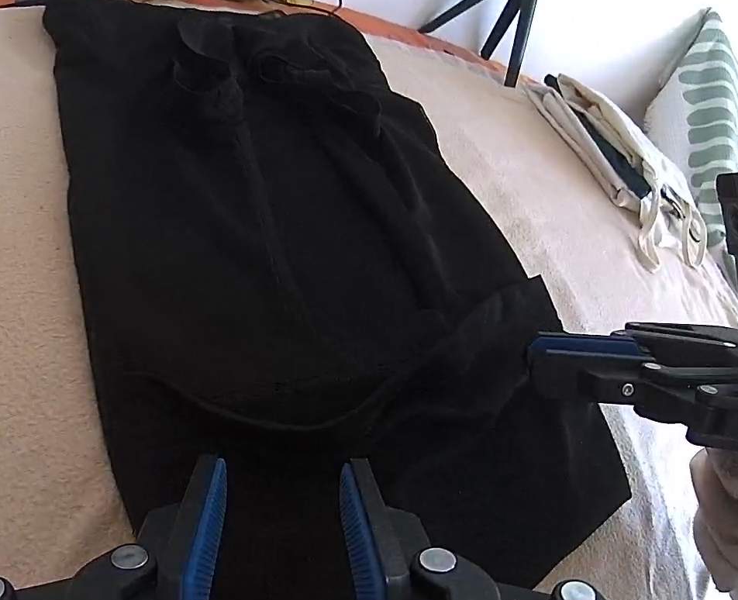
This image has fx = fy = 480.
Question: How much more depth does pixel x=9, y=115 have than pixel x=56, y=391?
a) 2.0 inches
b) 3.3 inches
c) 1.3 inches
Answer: a

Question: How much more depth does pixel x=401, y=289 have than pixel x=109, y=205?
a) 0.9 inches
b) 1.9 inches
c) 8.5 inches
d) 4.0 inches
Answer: b

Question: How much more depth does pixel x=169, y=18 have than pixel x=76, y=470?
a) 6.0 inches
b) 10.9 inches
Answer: a

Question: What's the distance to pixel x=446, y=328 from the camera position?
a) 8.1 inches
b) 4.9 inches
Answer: a

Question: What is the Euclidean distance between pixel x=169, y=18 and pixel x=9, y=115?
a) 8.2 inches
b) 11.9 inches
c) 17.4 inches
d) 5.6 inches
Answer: d

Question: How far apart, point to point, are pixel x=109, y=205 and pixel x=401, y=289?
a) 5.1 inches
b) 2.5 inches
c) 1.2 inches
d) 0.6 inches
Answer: a

